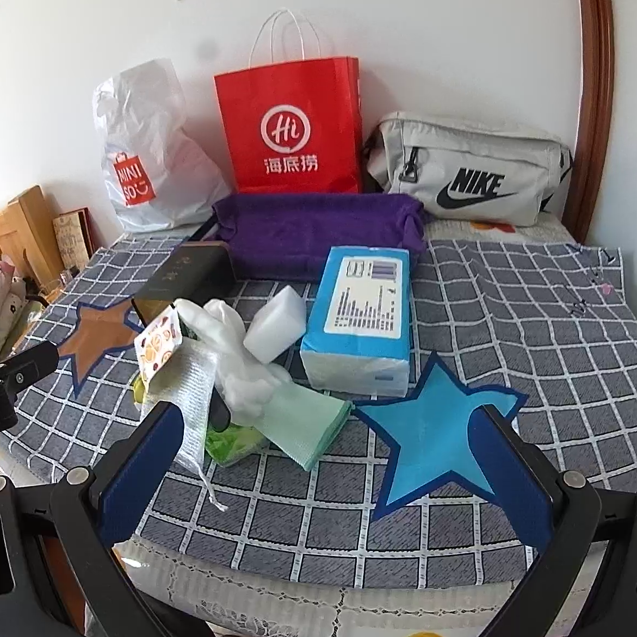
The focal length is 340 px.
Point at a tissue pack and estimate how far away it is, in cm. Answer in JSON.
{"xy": [357, 340], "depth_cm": 26.9}
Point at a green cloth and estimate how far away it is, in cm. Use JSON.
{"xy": [302, 420], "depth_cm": 25.1}
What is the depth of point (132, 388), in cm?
30.8
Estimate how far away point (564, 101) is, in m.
0.466
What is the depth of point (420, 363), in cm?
31.5
